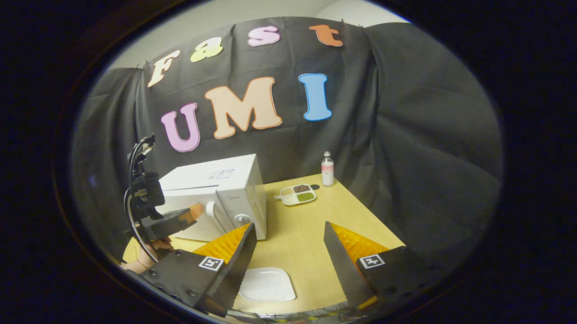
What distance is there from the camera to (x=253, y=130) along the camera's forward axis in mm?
704

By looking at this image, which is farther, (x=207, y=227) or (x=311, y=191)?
(x=311, y=191)

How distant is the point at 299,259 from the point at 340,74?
3.235 ft

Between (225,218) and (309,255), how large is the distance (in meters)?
0.28

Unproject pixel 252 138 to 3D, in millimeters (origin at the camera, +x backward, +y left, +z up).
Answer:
(-722, 189, 154)

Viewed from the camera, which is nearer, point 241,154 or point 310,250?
point 310,250

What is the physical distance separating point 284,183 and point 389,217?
0.79 m

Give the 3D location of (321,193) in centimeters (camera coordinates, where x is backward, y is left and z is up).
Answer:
(-66.5, -16.0, -15.5)

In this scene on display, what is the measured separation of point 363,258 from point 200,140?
852mm

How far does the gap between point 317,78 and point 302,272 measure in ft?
3.04

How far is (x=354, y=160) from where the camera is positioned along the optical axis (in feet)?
2.86

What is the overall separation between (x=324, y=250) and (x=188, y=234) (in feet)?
1.57

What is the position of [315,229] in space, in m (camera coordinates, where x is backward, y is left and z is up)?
(-0.447, -0.094, -0.256)

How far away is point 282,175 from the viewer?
83.6 cm

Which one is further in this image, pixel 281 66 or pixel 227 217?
pixel 281 66

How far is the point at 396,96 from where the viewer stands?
52.4 centimetres

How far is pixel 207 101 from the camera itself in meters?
0.60

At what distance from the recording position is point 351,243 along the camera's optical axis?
9.2 centimetres

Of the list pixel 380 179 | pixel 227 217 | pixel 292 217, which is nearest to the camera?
pixel 227 217

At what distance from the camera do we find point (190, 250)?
34.3 centimetres

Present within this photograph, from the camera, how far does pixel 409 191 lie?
0.57 metres

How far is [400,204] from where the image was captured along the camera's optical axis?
66.1 centimetres

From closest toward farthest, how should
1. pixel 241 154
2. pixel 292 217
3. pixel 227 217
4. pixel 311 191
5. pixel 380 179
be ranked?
pixel 227 217, pixel 292 217, pixel 311 191, pixel 241 154, pixel 380 179
